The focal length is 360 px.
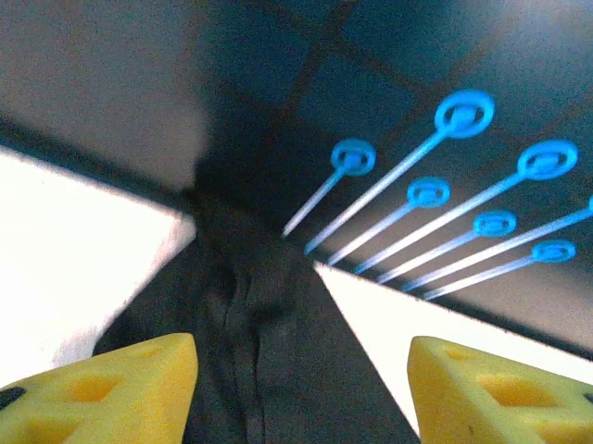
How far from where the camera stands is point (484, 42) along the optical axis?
0.310ft

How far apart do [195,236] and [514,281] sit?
6.95 inches

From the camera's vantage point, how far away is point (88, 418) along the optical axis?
0.06 metres

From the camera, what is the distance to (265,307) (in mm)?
186

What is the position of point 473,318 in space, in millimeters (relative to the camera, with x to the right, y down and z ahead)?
(122, 67, 248)

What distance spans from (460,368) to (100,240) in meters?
0.17

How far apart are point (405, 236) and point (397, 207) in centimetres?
2.5

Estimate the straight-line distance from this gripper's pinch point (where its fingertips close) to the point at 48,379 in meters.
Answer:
0.06

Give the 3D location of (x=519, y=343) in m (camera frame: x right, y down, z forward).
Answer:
(0.158, 0.087, 0.253)

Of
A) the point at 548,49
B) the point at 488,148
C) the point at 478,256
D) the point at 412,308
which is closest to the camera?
the point at 548,49

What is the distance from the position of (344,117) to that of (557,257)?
130 mm

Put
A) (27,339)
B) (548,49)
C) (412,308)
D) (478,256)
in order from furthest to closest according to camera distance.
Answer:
(412,308)
(478,256)
(27,339)
(548,49)

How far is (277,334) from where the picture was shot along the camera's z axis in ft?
0.60

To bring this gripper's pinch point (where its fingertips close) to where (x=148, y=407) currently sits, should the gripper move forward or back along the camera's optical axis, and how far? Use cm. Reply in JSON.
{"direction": "back", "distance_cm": 2.5}

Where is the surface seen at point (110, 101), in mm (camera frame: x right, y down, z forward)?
(-74, -48, 142)

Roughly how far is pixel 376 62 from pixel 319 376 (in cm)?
15.2

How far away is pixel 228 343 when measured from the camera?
175 millimetres

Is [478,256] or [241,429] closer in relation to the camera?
[241,429]

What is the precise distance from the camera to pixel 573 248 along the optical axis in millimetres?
163

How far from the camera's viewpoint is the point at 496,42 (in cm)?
9.4

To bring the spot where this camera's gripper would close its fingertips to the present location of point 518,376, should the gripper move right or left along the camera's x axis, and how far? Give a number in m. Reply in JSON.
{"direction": "right", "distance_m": 0.042}

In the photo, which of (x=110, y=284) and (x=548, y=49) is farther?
(x=110, y=284)

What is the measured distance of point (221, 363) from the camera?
0.560 feet

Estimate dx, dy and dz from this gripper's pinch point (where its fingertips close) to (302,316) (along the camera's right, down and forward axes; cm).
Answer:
(0.2, 1.6, 9.8)

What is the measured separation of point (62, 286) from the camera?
16.1 cm

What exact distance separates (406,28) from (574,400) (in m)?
0.09

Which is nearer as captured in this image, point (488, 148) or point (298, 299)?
point (488, 148)
